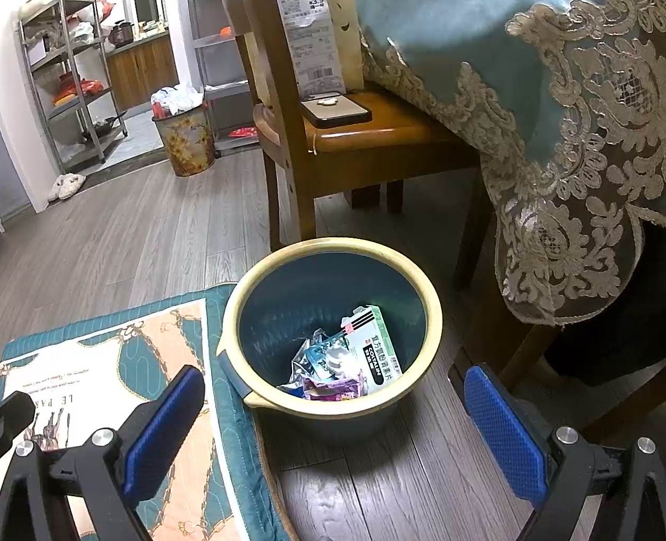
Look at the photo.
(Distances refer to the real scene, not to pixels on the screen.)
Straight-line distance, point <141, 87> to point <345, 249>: 130.9 inches.
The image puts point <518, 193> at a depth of 11.2 inches.
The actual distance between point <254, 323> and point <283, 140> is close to 9.8 inches.
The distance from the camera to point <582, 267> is 9.1 inches.
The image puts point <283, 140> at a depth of 14.7 inches.
